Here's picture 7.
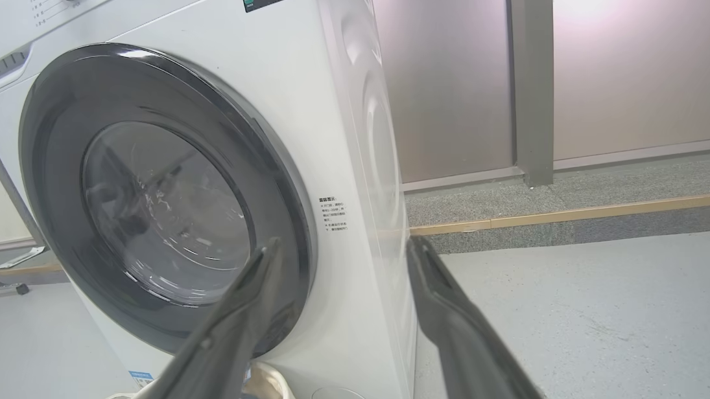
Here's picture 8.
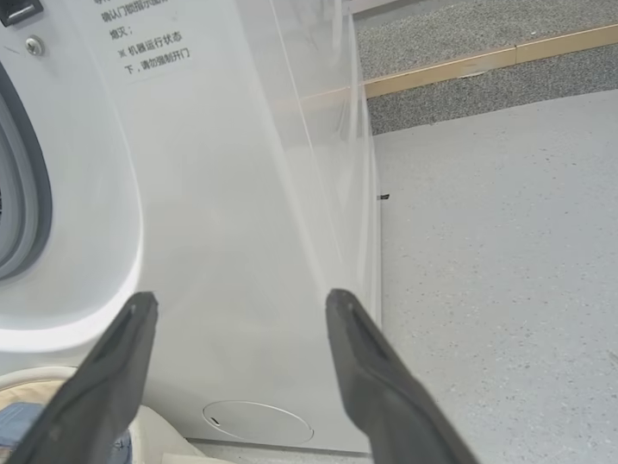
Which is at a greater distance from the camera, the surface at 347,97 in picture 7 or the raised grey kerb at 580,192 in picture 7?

raised grey kerb at 580,192 in picture 7

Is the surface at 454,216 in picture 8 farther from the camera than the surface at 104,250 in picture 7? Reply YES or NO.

YES

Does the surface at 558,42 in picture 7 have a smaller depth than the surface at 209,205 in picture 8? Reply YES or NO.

NO

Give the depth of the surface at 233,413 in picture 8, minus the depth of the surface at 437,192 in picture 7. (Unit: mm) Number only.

-887

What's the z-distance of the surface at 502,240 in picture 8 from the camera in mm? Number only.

623

